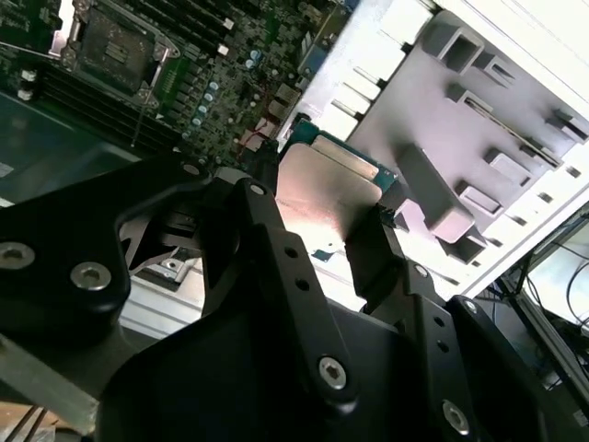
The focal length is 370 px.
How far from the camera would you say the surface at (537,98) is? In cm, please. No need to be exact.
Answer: 37
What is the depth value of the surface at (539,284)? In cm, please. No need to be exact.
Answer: 146
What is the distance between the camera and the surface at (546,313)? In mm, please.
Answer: 1621
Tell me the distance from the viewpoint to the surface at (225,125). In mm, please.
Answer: 374
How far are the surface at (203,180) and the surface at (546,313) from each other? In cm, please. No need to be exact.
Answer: 196
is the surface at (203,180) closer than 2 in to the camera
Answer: No.
